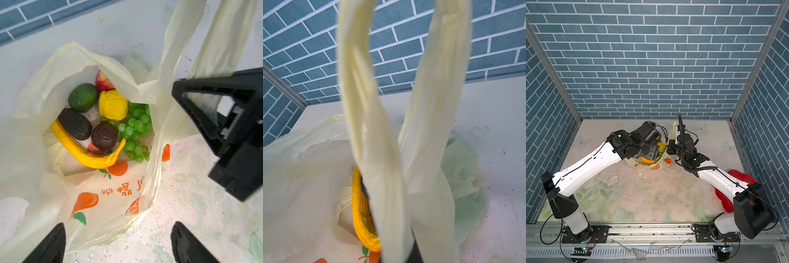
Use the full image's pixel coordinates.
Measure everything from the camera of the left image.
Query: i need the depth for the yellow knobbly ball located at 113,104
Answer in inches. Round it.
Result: around 12 in
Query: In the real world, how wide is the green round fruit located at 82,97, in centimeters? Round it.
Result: around 7 cm
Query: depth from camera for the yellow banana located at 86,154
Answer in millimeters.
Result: around 315 mm
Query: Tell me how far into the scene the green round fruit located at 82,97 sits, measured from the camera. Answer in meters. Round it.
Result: around 0.32 m
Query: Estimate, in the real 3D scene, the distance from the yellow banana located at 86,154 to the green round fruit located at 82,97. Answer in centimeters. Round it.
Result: around 12 cm
